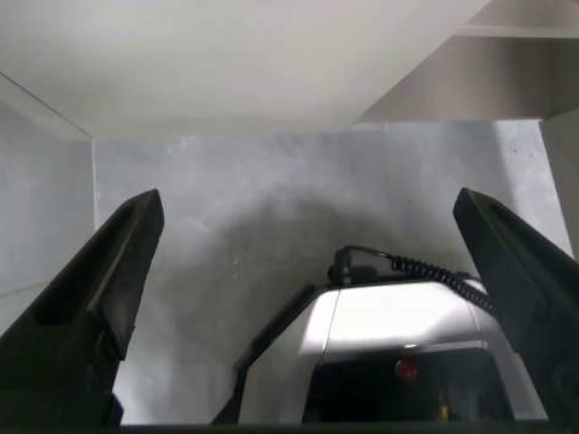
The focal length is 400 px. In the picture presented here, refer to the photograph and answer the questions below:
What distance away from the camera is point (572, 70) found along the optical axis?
66.7 centimetres

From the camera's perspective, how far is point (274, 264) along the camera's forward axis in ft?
2.481

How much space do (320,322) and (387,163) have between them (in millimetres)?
393

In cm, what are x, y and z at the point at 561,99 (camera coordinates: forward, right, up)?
(67.0, 46.1, 19.9)

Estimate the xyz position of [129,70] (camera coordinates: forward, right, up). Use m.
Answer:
(0.390, -0.160, 0.147)

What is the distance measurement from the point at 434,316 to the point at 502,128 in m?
0.476

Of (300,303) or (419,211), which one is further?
(419,211)

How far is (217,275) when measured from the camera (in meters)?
0.739

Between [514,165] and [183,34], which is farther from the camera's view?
[514,165]

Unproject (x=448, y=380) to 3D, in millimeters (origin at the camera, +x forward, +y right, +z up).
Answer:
(557, 226, -233)

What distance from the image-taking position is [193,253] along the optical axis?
730mm

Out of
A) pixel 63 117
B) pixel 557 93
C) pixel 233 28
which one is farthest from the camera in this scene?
pixel 557 93

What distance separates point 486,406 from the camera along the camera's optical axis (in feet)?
1.861

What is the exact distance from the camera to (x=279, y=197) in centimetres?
75.4

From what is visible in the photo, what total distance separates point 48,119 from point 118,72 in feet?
0.571

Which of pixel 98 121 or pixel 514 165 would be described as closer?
pixel 98 121

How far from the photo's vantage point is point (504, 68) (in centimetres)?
64.9

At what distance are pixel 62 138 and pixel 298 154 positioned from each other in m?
0.399

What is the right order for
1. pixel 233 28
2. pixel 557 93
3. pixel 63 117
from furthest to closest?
pixel 557 93 → pixel 63 117 → pixel 233 28

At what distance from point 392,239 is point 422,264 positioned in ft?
0.837

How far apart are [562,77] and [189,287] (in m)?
0.749

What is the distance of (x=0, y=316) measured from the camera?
0.404m

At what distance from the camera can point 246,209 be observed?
0.744m
